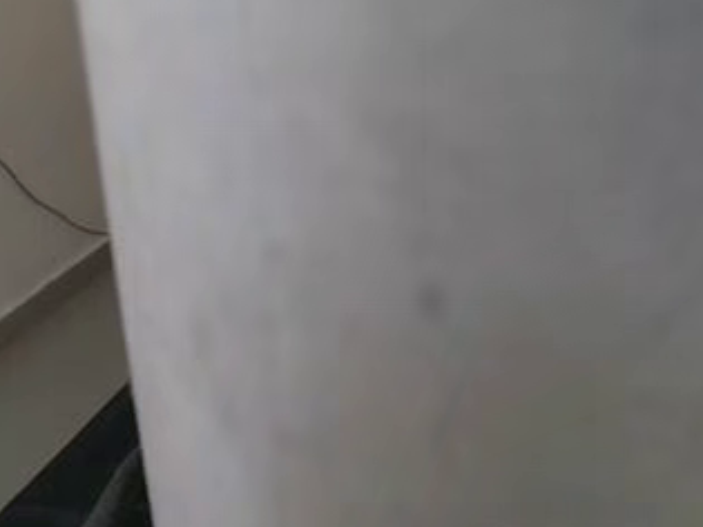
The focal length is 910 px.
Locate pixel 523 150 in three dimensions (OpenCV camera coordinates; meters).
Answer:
(0.009, -0.006, 0.048)

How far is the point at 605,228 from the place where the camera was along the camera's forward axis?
5.0 cm

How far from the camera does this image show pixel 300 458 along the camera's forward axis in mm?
55

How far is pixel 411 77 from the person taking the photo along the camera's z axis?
0.157 ft

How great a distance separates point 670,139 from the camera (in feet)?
0.160

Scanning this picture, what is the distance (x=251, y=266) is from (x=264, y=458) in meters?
0.012

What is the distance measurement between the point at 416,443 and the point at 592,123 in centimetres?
2.1

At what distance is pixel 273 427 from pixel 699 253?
0.088ft

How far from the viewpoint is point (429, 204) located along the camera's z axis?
50 millimetres

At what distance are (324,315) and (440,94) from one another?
14 millimetres

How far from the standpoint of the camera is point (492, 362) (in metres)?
0.052

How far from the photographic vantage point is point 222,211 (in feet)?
0.173

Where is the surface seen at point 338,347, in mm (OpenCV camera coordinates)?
(-1, 5, 53)

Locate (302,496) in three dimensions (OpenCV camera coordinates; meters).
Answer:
(-0.003, 0.014, 0.055)

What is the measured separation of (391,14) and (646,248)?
1.9cm

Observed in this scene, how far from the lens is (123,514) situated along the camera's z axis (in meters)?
0.070

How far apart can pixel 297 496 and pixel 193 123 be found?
23mm

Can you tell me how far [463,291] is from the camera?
0.051m
